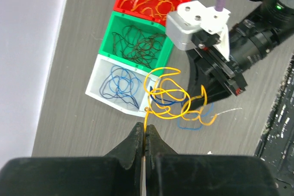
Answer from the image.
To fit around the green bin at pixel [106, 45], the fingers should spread 12 cm.
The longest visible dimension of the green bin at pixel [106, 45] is 19 cm.
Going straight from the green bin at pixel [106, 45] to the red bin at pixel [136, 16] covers 12 cm.
